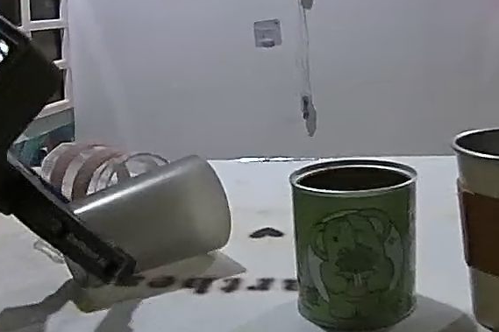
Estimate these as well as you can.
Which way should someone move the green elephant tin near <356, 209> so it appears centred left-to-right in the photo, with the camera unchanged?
left
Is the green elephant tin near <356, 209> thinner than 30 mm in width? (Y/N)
N
